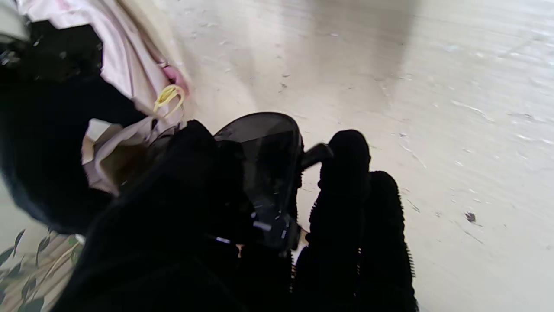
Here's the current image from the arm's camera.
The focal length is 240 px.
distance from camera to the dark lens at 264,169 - 10.3 cm.
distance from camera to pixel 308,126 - 31.6 cm.
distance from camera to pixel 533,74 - 14.9 cm.
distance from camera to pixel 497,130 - 18.1 cm.
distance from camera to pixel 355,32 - 20.3 cm.
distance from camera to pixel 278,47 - 26.5 cm.
